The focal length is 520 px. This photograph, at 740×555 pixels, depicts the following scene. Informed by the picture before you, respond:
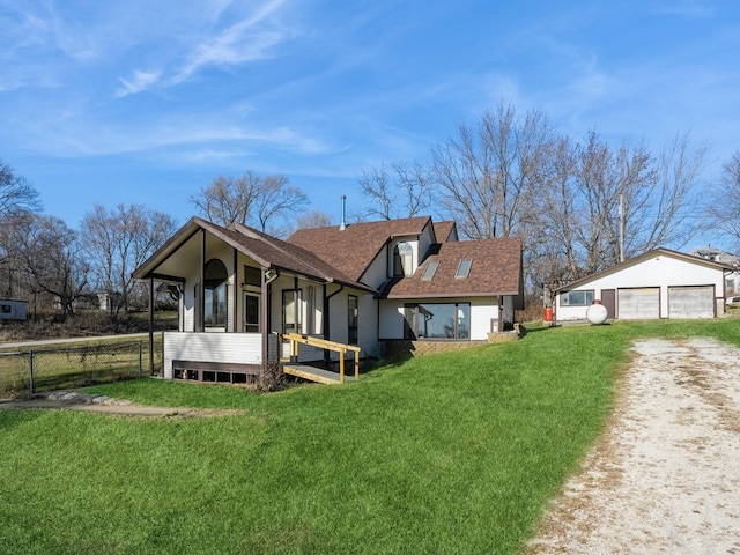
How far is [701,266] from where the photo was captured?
23.9 m

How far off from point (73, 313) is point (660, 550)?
48666 millimetres

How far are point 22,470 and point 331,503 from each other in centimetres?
481

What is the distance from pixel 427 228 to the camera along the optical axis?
23406mm

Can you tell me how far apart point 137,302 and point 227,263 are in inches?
1720

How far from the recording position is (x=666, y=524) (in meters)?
5.39

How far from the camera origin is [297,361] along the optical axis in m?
14.3

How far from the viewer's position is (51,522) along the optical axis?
19.2 ft

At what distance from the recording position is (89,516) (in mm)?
5984

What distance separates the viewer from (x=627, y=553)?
15.8 ft

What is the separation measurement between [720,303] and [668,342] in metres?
11.0

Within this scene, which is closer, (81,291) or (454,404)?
(454,404)

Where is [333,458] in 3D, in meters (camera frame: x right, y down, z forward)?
(-0.51, 2.54, 7.32)

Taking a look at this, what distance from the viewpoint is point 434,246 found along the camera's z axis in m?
23.9

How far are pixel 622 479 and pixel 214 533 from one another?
495 cm

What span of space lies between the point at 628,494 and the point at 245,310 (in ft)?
40.1

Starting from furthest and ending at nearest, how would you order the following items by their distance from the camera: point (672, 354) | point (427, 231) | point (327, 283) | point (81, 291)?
point (81, 291) > point (427, 231) > point (327, 283) > point (672, 354)

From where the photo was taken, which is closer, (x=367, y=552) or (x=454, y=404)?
(x=367, y=552)

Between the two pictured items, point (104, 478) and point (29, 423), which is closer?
point (104, 478)

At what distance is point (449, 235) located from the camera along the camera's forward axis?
83.0 ft

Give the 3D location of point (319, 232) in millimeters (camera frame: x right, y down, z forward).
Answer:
(-2411, -2134, 24984)

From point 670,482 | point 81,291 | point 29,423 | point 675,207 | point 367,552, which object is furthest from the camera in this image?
point 81,291

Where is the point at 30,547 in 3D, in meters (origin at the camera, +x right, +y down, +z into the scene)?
(-3.46, 2.75, 5.32)
